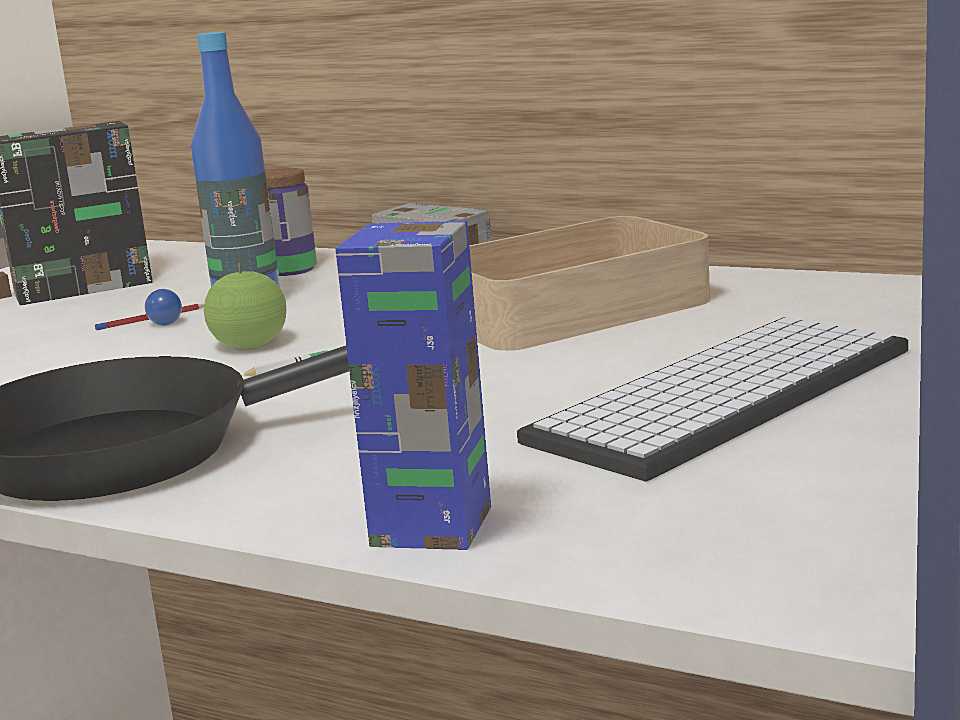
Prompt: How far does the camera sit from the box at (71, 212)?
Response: The depth is 1.63 meters.

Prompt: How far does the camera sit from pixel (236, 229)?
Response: The depth is 1.48 meters.

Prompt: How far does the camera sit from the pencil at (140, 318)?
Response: The depth is 1.52 meters.

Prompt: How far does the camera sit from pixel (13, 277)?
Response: The depth is 1.64 meters.

